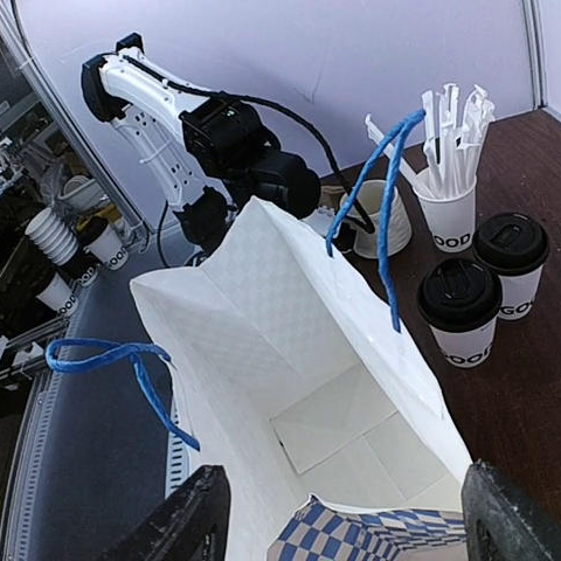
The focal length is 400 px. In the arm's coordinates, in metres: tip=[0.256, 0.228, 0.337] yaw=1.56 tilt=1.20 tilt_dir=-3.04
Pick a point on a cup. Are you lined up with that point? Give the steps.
Cup: pixel (462, 292)
Spot straight below the gripper: (438, 554)
Error right in the picture: about 0.062 m
Error up in the picture: about 0.224 m
Picture right, in the arm's axes = (cos(yaw), sin(yaw)) = (cos(1.56), sin(1.56)) = (0.011, 1.000)
Picture up, in the arm's axes = (-sin(yaw), cos(yaw)) = (-1.000, 0.011)
Move = error right * picture right + error up * picture up = 0.062 * (0.011, 1.000) + 0.224 * (-1.000, 0.011) = (-0.223, 0.064) m
New position = tip + move = (0.256, 0.228) + (-0.223, 0.064) = (0.033, 0.292) m
Length of the move = sqrt((-0.223)^2 + 0.064^2) = 0.232 m
Lined up (within 0.02 m)? 0.232 >= 0.02, so no
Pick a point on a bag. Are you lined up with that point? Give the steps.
Bag: pixel (300, 390)
Spot straight below the gripper: (438, 554)
Error right in the picture: about -0.144 m
Error up in the picture: about 0.204 m
Picture right, in the arm's axes = (cos(yaw), sin(yaw)) = (cos(1.56), sin(1.56)) = (0.011, 1.000)
Picture up, in the arm's axes = (-sin(yaw), cos(yaw)) = (-1.000, 0.011)
Move = error right * picture right + error up * picture up = -0.144 * (0.011, 1.000) + 0.204 * (-1.000, 0.011) = (-0.206, -0.142) m
New position = tip + move = (0.256, 0.228) + (-0.206, -0.142) = (0.050, 0.086) m
Length of the move = sqrt((-0.206)^2 + (-0.142)^2) = 0.250 m
Lined up (within 0.02 m)? 0.250 >= 0.02, so no
